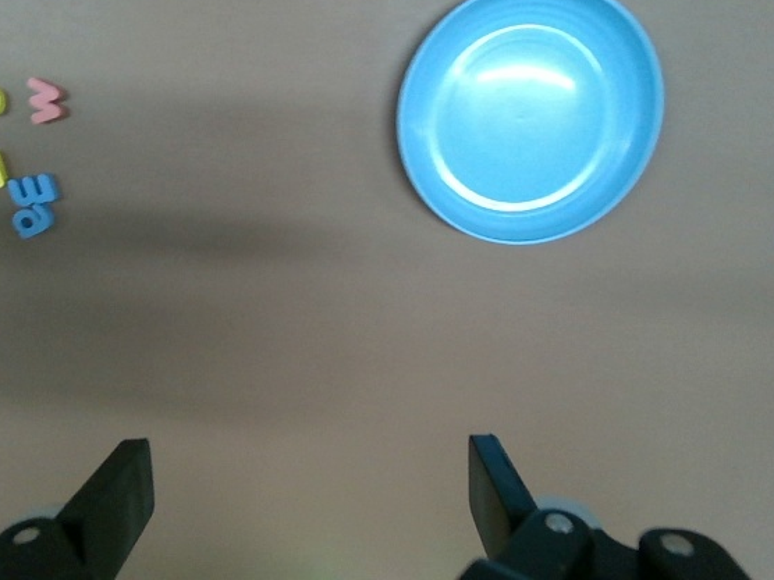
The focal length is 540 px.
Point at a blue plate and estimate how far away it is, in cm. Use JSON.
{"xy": [531, 110], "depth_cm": 42.4}
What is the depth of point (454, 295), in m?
0.48
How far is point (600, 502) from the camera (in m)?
0.54
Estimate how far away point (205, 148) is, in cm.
44.6
